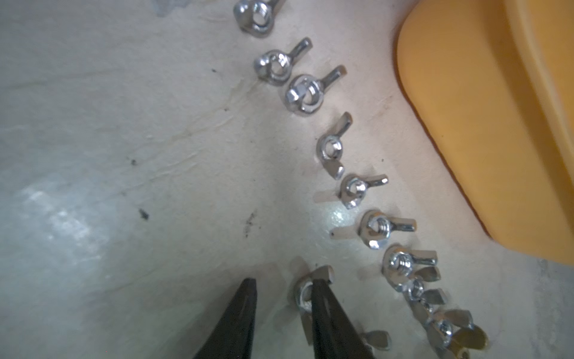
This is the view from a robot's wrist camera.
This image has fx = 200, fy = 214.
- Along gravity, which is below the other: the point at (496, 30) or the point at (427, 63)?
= point at (427, 63)
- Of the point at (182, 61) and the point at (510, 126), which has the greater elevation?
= point at (510, 126)
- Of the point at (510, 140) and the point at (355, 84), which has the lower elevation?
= point at (355, 84)
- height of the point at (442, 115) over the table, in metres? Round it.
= 0.02
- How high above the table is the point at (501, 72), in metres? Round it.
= 0.05
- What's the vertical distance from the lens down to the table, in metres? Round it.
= 0.10
